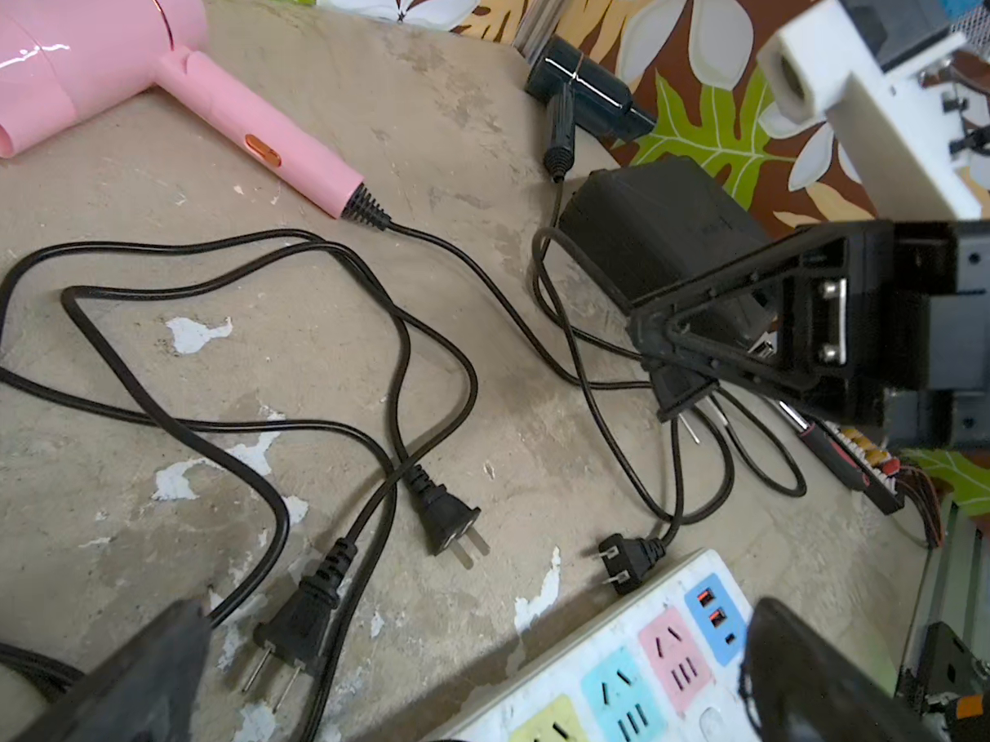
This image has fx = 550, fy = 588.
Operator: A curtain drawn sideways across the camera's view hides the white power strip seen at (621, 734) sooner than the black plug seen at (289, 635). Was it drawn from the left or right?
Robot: right
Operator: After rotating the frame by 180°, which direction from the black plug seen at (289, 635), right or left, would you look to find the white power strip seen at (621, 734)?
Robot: left
